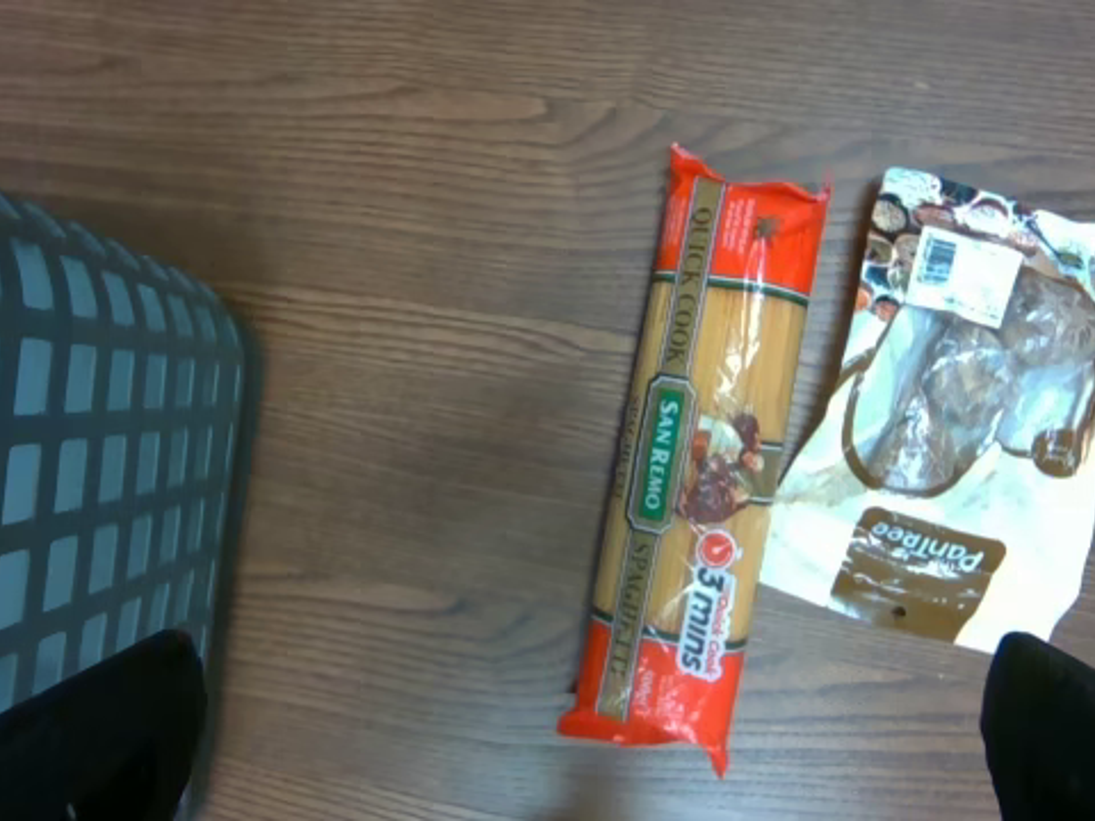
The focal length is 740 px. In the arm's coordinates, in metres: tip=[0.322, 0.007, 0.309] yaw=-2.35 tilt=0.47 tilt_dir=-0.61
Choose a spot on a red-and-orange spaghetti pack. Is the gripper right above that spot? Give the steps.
Red-and-orange spaghetti pack: at (694, 459)
Going straight down, the gripper lands at: (628, 480)
Error right in the image ~ 0.033 m
Error up in the image ~ 0.012 m
Image right, in the arm's axes = (cos(yaw), sin(yaw)) = (cos(-2.35), sin(-2.35)) = (-0.703, -0.711)
Image up, in the arm's axes = (-sin(yaw), cos(yaw)) = (0.711, -0.703)
Move = error right * image right + error up * image up = 0.033 * (-0.703, -0.711) + 0.012 * (0.711, -0.703) = (-0.015, -0.032) m
Goal = tip + move = (0.322, 0.007) + (-0.015, -0.032) = (0.307, -0.025) m
Distance to move = sqrt((-0.015)**2 + (-0.032)**2) = 0.035 m
Lined up (within 0.02 m)? 0.035 >= 0.02, so no
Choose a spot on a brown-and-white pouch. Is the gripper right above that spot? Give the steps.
Brown-and-white pouch: at (968, 434)
Going straight down, the gripper lands at: (628, 480)
Error right in the image ~ 0.169 m
Error up in the image ~ 0.025 m
Image right, in the arm's axes = (cos(yaw), sin(yaw)) = (cos(-2.35), sin(-2.35)) = (-0.703, -0.711)
Image up, in the arm's axes = (-sin(yaw), cos(yaw)) = (0.711, -0.703)
Move = error right * image right + error up * image up = 0.169 * (-0.703, -0.711) + 0.025 * (0.711, -0.703) = (-0.101, -0.138) m
Goal = tip + move = (0.322, 0.007) + (-0.101, -0.138) = (0.221, -0.131) m
Distance to move = sqrt((-0.101)**2 + (-0.138)**2) = 0.171 m
Lined up (within 0.02 m)? 0.171 >= 0.02, so no
